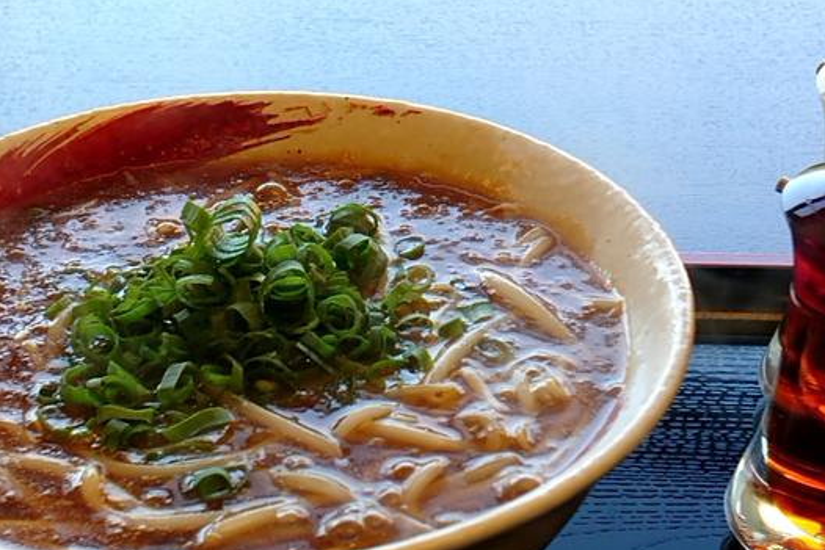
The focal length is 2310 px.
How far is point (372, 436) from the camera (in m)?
0.579
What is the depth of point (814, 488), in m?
0.581
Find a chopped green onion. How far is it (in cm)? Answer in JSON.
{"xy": [237, 326], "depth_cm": 60.1}
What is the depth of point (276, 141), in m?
0.705
